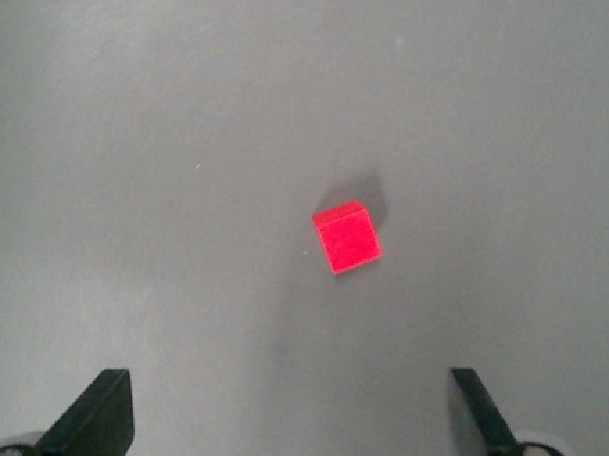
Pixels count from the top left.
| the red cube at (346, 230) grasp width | 4 centimeters |
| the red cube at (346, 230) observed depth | 35 centimeters |
